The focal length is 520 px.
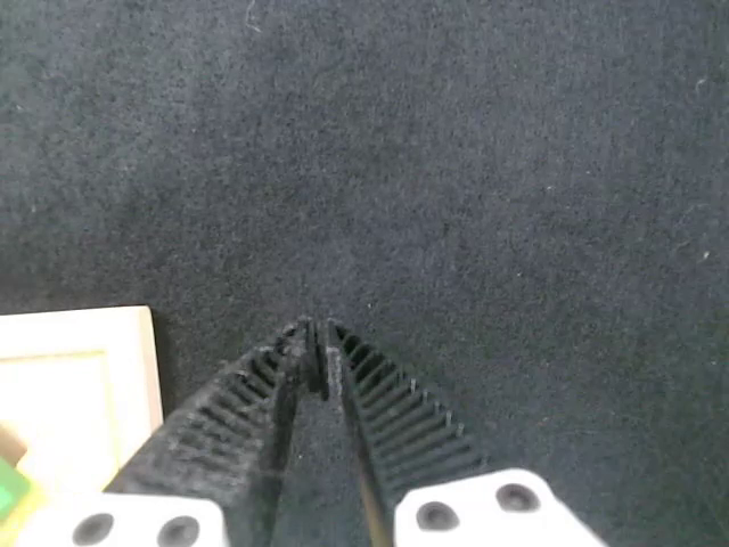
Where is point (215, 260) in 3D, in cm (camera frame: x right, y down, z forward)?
(-4.0, -0.2, 14.6)

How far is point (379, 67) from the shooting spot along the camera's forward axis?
0.14 meters

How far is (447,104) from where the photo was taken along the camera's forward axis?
0.470 ft

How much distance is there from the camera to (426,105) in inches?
5.64

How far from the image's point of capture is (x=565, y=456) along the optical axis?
149 mm

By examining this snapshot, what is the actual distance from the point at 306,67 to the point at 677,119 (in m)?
0.10

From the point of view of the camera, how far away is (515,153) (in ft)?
0.47

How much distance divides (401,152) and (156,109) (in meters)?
0.07

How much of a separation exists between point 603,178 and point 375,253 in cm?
6.7

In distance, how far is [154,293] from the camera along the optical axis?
5.76 inches

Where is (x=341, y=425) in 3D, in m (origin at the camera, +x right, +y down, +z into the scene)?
(-0.005, 0.046, 0.149)

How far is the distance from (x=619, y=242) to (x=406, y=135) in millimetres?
67

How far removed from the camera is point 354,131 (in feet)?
0.47

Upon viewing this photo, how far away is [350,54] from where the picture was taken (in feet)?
0.47

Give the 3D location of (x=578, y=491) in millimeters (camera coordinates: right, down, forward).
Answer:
(63, 65, 149)

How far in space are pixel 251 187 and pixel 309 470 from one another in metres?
0.08

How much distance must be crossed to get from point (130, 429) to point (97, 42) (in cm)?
10.7

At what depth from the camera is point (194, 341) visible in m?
0.15
